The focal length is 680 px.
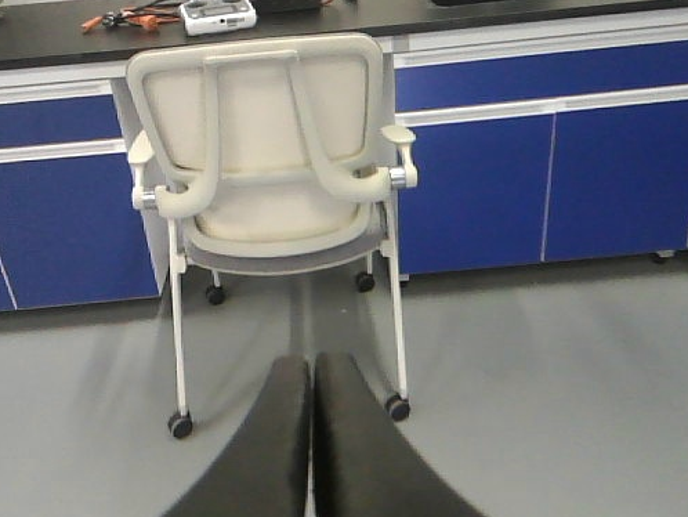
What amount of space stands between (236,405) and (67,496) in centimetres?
38.8

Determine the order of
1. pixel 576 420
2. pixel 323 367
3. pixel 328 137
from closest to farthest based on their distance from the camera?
pixel 323 367 < pixel 328 137 < pixel 576 420

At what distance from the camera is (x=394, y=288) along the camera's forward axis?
4.800ft

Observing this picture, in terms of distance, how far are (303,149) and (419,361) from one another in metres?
0.701

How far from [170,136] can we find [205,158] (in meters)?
0.078

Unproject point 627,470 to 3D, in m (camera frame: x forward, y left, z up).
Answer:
(1.354, -0.538, -0.402)

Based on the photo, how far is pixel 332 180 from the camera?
118.6cm

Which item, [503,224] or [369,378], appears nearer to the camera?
[369,378]

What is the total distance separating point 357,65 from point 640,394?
95.8 centimetres

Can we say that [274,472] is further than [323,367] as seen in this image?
No

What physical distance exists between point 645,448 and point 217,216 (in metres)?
0.952

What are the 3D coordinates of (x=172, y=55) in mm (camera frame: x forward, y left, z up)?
(1035, 266, 314)

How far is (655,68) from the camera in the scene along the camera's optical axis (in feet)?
5.265

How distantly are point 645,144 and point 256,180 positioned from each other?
104.1 centimetres

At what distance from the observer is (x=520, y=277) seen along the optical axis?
6.313 feet

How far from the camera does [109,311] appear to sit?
1.892 meters

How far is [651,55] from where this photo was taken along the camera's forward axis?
5.207 feet

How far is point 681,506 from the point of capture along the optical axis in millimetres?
1278

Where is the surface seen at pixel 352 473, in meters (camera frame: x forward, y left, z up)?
(0.081, -0.001, -0.025)

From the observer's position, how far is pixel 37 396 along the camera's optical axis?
1.607 meters

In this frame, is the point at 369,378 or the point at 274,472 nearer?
the point at 274,472

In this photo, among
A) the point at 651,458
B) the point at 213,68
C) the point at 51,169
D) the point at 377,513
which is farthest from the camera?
the point at 51,169

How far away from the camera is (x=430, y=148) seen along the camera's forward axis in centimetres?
165.6
